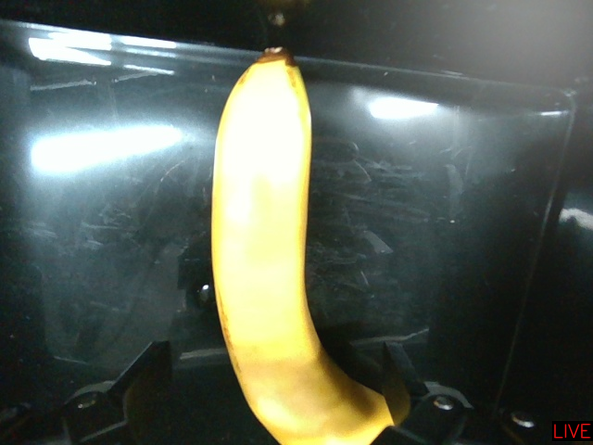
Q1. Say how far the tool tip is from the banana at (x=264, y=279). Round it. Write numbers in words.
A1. Six centimetres.

